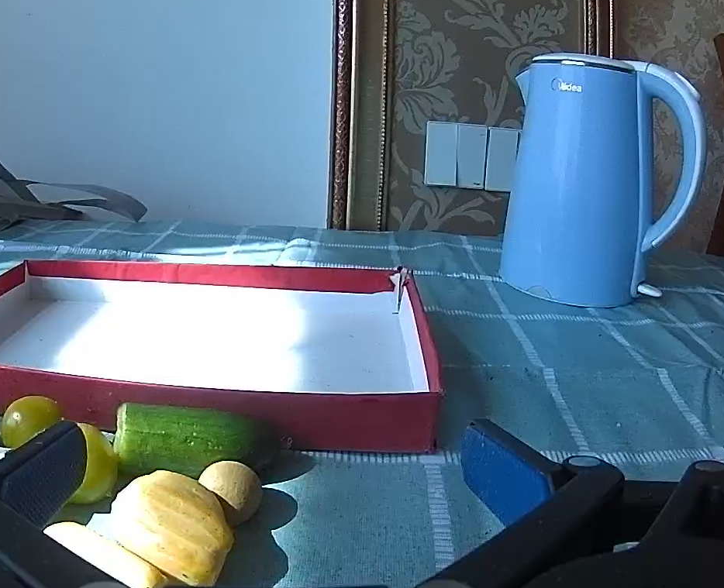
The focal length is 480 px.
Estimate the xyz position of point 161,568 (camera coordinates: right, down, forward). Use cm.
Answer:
(-6.1, 9.0, 12.6)

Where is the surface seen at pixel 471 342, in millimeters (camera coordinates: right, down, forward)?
(85, 37, 358)

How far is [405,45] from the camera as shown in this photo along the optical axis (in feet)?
2.020

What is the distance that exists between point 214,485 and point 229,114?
60.0 cm

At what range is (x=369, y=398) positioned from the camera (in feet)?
0.732

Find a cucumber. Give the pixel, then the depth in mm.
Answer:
(188, 438), 197 mm

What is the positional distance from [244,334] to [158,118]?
1.562 feet

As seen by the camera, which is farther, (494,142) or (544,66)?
(494,142)

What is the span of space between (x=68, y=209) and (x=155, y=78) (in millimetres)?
237

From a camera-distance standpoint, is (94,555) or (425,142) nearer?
(94,555)

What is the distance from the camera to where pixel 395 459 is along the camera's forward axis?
23.1 centimetres

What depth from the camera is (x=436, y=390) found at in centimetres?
23.3

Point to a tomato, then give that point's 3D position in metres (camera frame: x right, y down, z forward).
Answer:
(31, 419), at (-0.149, 0.060, 0.175)

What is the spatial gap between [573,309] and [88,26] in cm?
76.1

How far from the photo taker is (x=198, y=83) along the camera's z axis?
625 mm

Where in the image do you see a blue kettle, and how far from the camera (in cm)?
(584, 190), 41.1 cm

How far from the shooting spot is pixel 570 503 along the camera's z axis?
79 millimetres

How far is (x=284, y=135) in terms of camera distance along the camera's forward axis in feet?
2.196

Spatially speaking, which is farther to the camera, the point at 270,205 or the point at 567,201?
the point at 270,205

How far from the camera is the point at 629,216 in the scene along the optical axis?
411 millimetres
